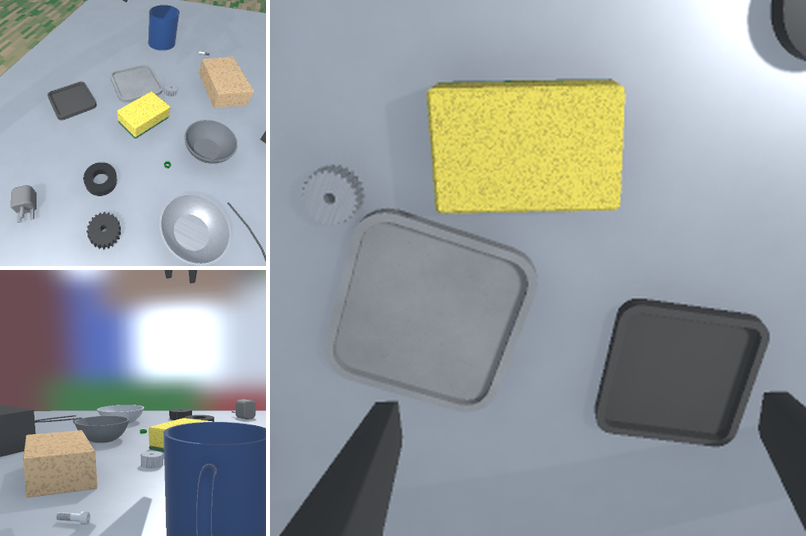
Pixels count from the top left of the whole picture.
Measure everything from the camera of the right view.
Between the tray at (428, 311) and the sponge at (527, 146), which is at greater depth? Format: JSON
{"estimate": "tray"}
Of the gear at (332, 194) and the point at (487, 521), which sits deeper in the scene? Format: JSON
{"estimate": "point at (487, 521)"}
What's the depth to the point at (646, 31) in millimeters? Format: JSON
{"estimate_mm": 360}
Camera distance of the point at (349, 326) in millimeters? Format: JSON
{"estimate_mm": 421}
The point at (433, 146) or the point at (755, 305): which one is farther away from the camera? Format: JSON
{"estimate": "point at (755, 305)"}
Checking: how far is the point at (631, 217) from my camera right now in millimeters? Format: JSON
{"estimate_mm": 400}
